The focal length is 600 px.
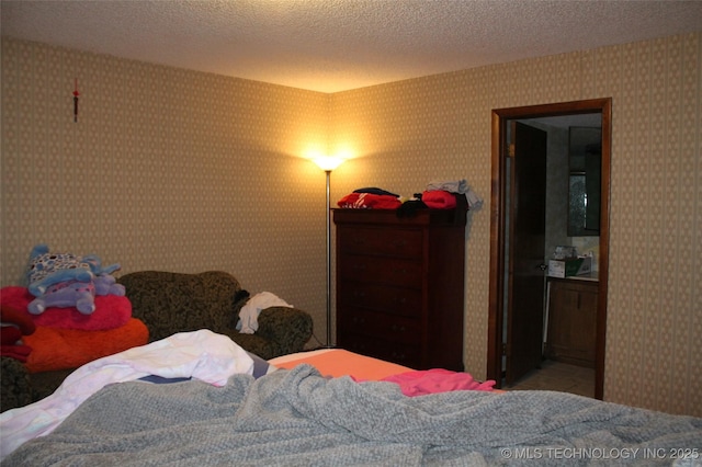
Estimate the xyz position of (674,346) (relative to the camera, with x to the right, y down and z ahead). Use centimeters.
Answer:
(201, 70, 370)

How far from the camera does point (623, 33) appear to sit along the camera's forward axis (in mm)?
3574

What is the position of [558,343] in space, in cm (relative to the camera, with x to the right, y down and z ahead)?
(189, 100, 542)

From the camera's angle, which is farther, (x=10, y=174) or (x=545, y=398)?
(x=10, y=174)

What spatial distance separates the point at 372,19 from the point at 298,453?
2423 millimetres

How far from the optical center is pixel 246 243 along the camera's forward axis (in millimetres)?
4984

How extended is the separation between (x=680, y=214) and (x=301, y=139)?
3.11 meters

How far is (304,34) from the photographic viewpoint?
3.59 meters

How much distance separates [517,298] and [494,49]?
1900mm

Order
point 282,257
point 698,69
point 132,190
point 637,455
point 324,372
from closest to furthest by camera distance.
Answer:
1. point 637,455
2. point 324,372
3. point 698,69
4. point 132,190
5. point 282,257

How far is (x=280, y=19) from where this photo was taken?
10.8 ft

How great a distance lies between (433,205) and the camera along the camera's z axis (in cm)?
439

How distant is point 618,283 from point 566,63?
1.53m

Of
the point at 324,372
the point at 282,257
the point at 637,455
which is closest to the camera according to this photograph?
the point at 637,455

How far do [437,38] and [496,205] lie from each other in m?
1.36

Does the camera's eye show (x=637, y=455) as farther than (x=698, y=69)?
No

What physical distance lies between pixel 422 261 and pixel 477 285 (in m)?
0.56

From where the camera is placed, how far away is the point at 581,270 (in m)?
5.48

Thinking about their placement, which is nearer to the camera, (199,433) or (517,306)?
(199,433)

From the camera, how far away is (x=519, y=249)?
15.3 ft

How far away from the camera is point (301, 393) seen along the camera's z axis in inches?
78.7

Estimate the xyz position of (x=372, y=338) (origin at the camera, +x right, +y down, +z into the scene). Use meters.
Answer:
(0.17, 0.83, 4.71)

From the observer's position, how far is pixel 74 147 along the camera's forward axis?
13.2 ft
